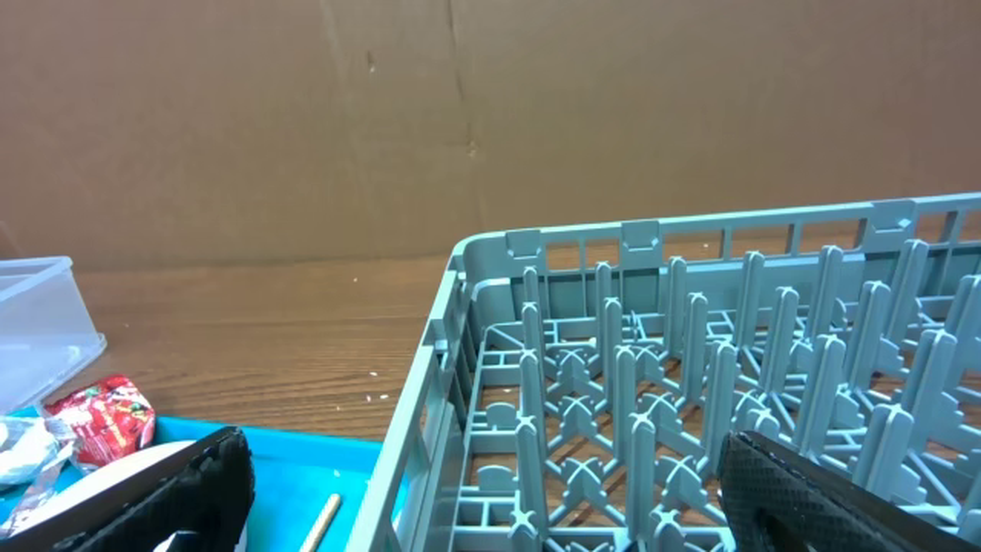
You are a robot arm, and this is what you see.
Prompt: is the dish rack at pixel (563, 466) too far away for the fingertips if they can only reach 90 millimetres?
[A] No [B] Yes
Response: [B] Yes

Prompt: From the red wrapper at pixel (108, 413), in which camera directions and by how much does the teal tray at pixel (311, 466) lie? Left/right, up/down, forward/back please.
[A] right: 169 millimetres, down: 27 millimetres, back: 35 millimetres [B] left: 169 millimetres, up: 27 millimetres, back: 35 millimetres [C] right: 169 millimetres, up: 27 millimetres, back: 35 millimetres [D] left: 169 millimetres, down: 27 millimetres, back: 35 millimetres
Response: [A] right: 169 millimetres, down: 27 millimetres, back: 35 millimetres

